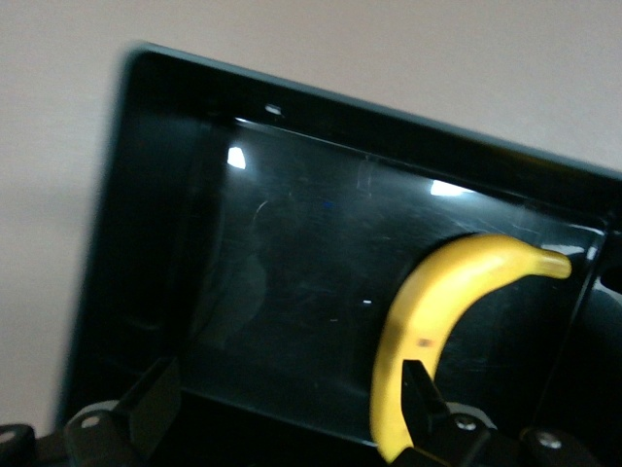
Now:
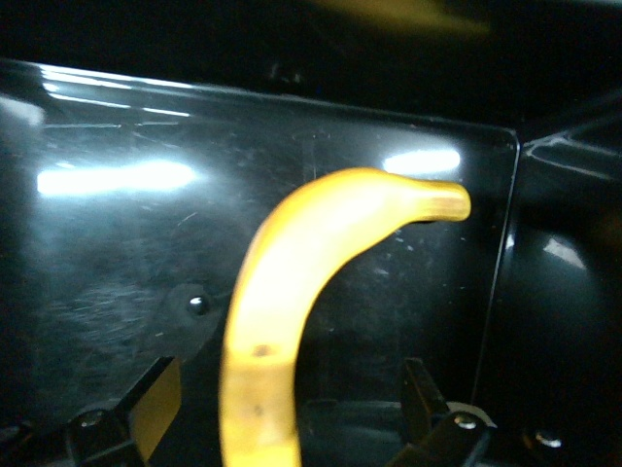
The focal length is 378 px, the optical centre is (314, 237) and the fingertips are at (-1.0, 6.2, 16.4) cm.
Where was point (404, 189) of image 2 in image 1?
[529, 254]
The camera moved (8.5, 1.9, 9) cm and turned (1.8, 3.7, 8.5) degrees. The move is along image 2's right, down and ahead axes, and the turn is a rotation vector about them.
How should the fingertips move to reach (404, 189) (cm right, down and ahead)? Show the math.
Match in image 1: (529, 254)
Lens distortion: small
With the camera's turn undone = (529, 254) rotated by (-1.8, -3.7, -8.5) degrees = (499, 236)
Parallax in x = 499 − 404 = 95 px
Pixels from centre = 499 − 314 = 185 px
Depth = (focal length × move right − pixels from centre × move ahead) ÷ parallax = (378 × 8.5 − 185 × 9) ÷ 95 = (3213 − 1665) ÷ 95 = 1548 ÷ 95 = 16.3 cm
Right of the camera = (x − centre x) × depth ÷ focal length = (404 − 314) × 16.3 ÷ 378 = 3.9 cm
Down from the camera = (y − centre y) × depth ÷ focal length = (189 − 237) × 16.3 ÷ 378 = -2.1 cm
Offset = (right, down, depth) − fingertips = (3.9, -2.1, 16.3) − (-1.0, 6.2, 16.4) = (4.9, -8.3, -0.1) cm
Would the fingertips close on that exact spot? no
